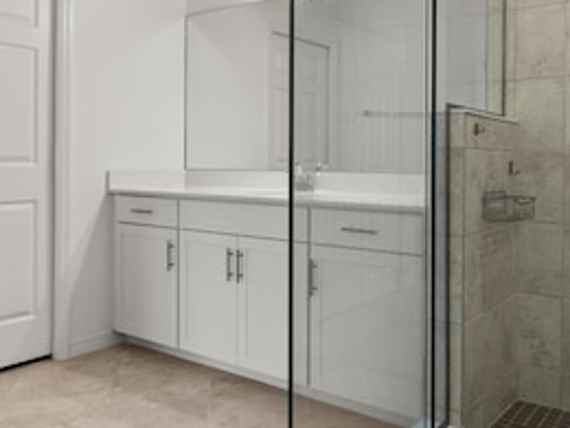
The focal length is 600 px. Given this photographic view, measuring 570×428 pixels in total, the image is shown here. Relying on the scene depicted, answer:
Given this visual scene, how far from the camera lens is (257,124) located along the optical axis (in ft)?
10.5

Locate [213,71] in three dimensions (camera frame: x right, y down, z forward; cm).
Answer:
(-40, -83, 342)

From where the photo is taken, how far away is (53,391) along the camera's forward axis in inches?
106

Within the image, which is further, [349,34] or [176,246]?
[176,246]

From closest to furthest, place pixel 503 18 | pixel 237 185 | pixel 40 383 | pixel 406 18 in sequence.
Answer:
pixel 406 18 < pixel 503 18 < pixel 40 383 < pixel 237 185

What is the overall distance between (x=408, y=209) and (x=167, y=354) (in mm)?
2243

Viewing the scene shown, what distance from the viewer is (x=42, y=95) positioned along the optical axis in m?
3.00

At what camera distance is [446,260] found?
1.18 meters

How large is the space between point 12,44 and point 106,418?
5.74ft

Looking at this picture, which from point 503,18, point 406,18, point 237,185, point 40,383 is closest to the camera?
point 406,18

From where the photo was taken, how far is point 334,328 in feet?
4.21

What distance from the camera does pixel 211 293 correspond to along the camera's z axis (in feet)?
9.19

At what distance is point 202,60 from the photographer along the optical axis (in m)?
3.48

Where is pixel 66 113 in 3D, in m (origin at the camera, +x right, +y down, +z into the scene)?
(-1.08, -0.51, 3.02)

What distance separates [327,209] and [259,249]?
1.34 m

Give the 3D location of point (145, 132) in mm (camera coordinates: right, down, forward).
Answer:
(-775, -466, 3402)

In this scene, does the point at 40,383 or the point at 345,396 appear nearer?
the point at 345,396

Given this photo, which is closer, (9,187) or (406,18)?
(406,18)

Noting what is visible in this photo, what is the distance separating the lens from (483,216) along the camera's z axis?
4.39 ft

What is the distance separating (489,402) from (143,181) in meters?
2.45

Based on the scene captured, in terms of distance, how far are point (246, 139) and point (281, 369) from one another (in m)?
1.28

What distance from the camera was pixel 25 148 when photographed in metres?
2.94

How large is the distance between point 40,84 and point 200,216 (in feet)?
3.45
